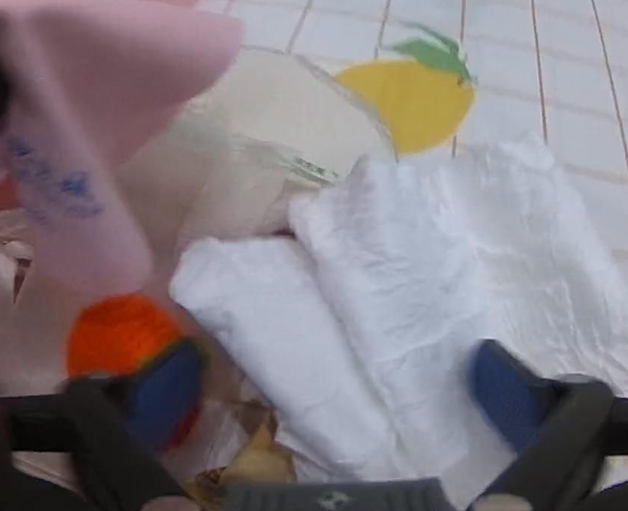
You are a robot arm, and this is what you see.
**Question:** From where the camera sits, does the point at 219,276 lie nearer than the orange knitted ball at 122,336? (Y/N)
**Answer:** Y

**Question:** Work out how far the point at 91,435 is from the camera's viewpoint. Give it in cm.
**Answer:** Roughly 7.3 cm.

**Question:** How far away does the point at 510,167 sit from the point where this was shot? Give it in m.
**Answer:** Its depth is about 0.156 m.

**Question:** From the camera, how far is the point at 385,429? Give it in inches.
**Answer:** About 4.7 in from the camera.

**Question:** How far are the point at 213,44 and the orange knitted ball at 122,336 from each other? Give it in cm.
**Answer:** 9.3 cm or so.

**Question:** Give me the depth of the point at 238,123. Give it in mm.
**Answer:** Depth: 271 mm.

